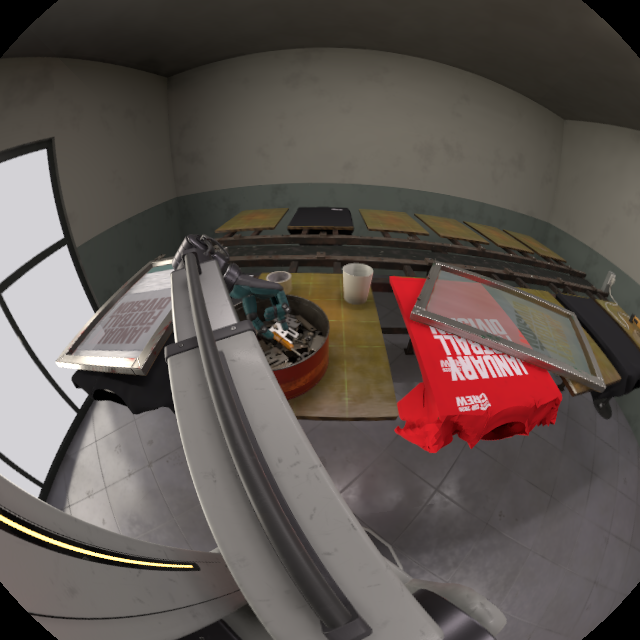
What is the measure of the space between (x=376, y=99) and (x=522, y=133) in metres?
1.87

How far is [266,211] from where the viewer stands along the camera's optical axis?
1810 mm

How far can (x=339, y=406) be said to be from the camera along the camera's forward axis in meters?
0.46

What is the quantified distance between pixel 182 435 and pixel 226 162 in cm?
291.7

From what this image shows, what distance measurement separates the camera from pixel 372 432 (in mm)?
1382

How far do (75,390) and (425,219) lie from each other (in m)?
3.09

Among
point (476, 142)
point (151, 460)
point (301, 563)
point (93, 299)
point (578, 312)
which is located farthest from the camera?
point (476, 142)

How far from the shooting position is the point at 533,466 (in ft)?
3.30

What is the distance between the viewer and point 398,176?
228.4 cm

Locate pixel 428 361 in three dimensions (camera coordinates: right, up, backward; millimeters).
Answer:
(257, -98, -547)

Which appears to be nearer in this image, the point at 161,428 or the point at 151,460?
the point at 151,460

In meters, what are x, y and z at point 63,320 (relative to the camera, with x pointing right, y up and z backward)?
(-1.915, -0.004, -1.152)

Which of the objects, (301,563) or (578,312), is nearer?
(301,563)

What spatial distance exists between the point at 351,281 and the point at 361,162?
86.59 inches

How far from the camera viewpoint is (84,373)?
0.47 m

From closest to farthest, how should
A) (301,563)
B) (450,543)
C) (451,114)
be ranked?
(301,563) < (450,543) < (451,114)

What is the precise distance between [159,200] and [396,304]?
2832 mm

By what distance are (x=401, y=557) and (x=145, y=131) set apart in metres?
3.84

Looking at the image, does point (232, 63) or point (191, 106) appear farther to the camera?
point (191, 106)

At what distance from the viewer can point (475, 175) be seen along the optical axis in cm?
214.2

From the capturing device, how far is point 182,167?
2226 mm

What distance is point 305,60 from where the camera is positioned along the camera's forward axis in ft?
5.00

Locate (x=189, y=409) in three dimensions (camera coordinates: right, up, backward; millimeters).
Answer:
(-103, -71, -170)
